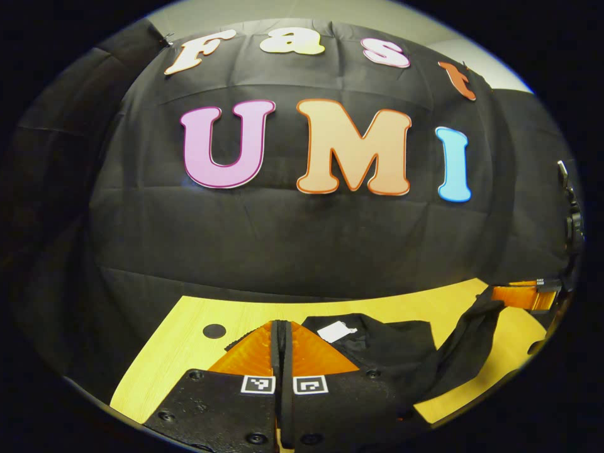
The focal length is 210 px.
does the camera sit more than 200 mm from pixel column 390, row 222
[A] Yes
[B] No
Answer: [A] Yes
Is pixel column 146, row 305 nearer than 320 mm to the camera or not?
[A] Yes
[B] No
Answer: [B] No
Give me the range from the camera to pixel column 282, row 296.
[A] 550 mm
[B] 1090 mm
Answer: [A] 550 mm
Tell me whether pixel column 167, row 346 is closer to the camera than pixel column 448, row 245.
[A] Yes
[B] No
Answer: [A] Yes
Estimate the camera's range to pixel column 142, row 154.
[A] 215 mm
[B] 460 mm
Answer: [B] 460 mm
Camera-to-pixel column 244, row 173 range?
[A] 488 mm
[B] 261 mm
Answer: [A] 488 mm
